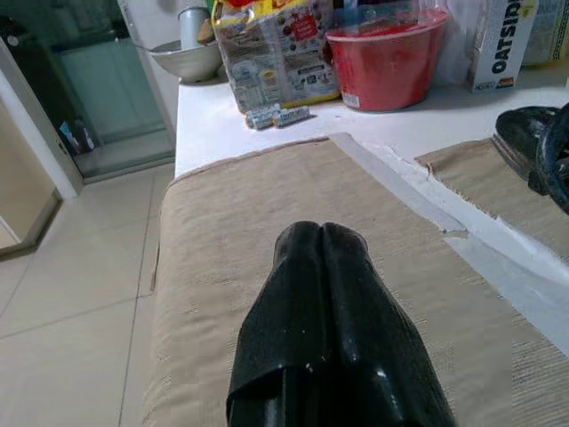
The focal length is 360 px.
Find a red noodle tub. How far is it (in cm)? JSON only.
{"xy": [384, 60], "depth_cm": 38.5}
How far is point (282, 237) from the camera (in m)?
0.100
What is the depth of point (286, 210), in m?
0.281
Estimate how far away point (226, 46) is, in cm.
44.3
